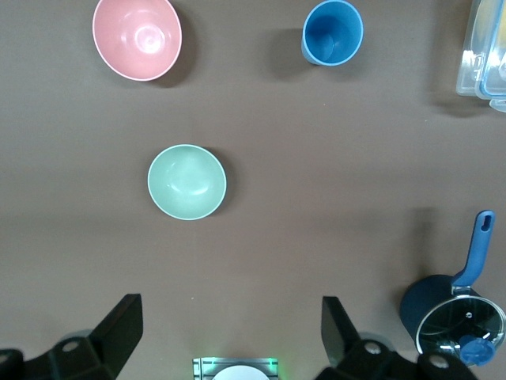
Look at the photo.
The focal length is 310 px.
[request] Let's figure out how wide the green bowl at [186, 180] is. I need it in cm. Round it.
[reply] 14
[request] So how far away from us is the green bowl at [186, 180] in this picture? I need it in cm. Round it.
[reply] 59
